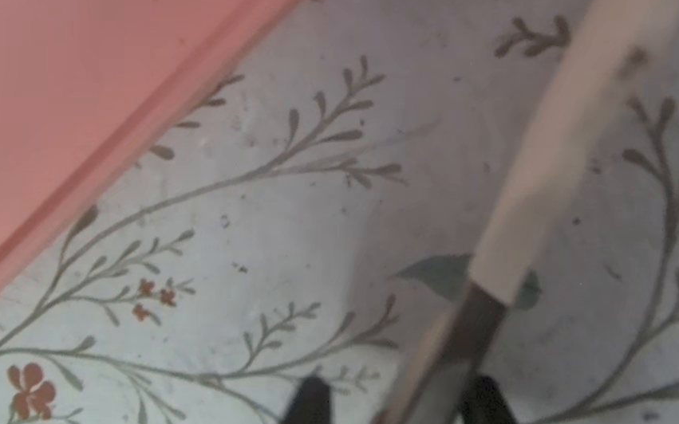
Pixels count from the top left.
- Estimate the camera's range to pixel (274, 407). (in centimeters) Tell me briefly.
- Roughly 12.7 centimeters.
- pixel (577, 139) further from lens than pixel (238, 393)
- No
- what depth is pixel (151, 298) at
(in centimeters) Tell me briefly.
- About 13.0 centimeters from the camera.
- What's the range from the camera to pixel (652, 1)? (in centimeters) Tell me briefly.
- Maybe 7.5 centimeters.
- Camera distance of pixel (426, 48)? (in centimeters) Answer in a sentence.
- The depth is 9.0 centimeters.
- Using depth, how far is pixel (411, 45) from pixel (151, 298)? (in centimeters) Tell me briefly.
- 8.0 centimeters or so.
